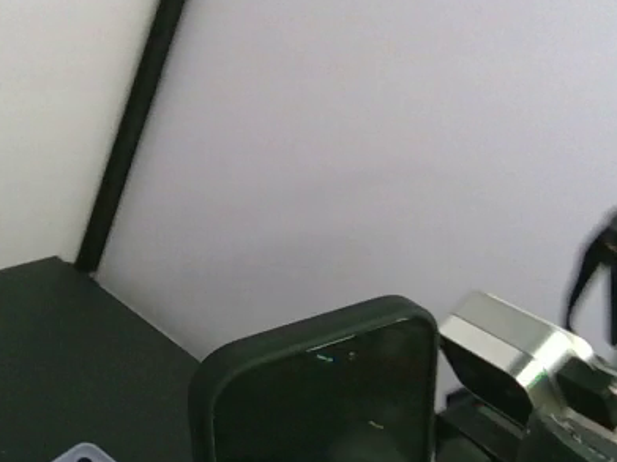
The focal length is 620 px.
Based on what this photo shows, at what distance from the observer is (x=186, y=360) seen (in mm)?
793

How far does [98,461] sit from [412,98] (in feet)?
1.633

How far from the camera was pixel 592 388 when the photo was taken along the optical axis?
199 millimetres

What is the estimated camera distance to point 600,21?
60.9 centimetres

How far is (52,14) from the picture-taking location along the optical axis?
0.654 meters

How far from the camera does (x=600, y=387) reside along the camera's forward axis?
199mm

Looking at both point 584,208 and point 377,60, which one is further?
point 377,60

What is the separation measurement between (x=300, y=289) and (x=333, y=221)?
0.098 meters

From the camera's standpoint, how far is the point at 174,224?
2.791 ft

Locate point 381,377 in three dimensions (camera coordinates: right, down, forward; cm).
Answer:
(1.9, 3.9, 17.0)

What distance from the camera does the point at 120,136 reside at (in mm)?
851

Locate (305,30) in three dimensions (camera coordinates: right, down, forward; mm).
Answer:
(-5, -235, 733)

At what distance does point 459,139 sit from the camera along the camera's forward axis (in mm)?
678

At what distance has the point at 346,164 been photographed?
734 millimetres

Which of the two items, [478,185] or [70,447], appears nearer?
[70,447]

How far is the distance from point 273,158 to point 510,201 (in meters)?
0.279

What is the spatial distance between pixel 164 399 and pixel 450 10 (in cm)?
53.0

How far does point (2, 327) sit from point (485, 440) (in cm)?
61.0

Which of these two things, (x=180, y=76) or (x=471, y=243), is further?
(x=180, y=76)

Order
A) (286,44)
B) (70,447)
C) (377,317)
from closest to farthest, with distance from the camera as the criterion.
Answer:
(377,317)
(70,447)
(286,44)

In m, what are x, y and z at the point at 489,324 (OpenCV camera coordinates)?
(0.062, 0.032, 0.222)

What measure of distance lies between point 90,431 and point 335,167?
39.9cm

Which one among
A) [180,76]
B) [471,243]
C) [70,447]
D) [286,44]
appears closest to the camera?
[70,447]
